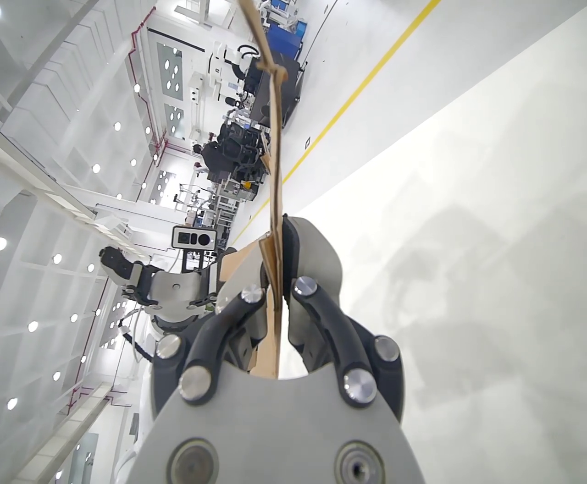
**So how far away from us is the spot at pixel (101,361) in this picture?**
5.78 metres

**Checking: how far is the spot at pixel (99,169) from my camera right now?**
5.35 metres

**Camera distance of the spot at pixel (239,398)?**
0.05 metres

**farther from camera: the spot at pixel (219,167) or the spot at pixel (202,110)?**
the spot at pixel (202,110)

**What's the z-distance of the spot at pixel (97,114) from the camera?**
4.77 metres

**For the log: distance between the spot at pixel (164,172) and the spot at pixel (101,361)?**
5.88 metres

**What distance separates the spot at pixel (164,172) from the camera?**
6.98 metres

